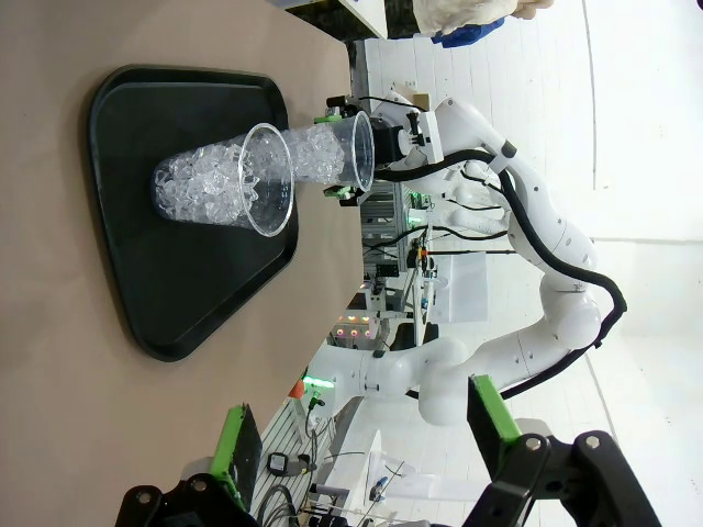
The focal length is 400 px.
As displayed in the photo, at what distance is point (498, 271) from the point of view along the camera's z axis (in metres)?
3.953

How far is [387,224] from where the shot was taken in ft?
8.481

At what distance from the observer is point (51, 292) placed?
0.716 ft

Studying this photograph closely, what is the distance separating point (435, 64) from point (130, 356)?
3876mm

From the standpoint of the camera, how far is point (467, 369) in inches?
31.72

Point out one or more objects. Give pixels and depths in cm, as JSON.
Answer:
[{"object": "tray", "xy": [165, 298], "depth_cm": 34.1}]

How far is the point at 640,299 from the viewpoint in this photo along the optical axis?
3.690m

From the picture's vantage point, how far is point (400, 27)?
1870 mm

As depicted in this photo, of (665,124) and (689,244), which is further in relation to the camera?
(689,244)

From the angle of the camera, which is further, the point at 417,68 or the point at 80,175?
the point at 417,68

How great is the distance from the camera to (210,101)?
14.75 inches

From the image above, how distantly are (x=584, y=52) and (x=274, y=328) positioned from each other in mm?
3926

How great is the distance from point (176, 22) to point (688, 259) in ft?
16.090

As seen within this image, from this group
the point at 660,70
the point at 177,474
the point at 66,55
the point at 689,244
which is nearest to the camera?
the point at 66,55

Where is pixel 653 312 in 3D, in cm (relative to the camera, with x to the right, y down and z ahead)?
(337.4, 30.5, 369.2)

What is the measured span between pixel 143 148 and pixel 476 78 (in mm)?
3771

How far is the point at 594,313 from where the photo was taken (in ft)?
2.069

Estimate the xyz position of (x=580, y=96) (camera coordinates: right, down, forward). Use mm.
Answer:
(2098, -1814, 3069)
